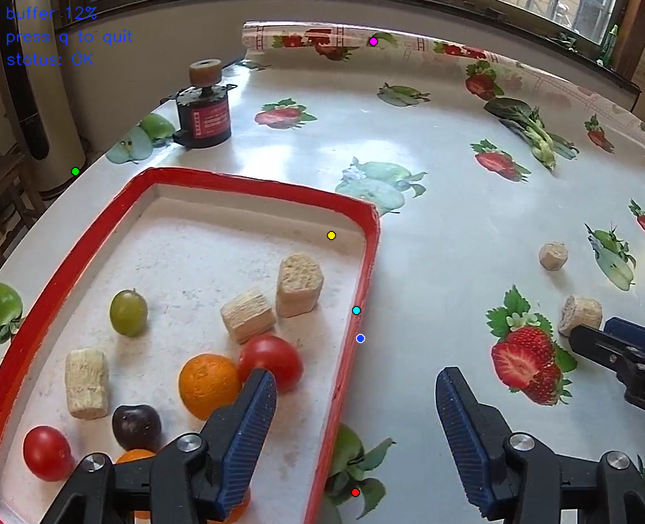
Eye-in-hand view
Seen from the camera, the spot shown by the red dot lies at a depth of 14.6 cm.
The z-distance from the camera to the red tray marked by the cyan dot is 19.2 cm.
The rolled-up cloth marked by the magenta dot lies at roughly 44.8 cm from the camera.
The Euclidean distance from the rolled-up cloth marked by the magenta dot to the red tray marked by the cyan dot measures 44.8 cm.
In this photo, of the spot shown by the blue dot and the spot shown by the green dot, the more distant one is the spot shown by the green dot.
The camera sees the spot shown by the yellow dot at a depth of 26.1 cm.
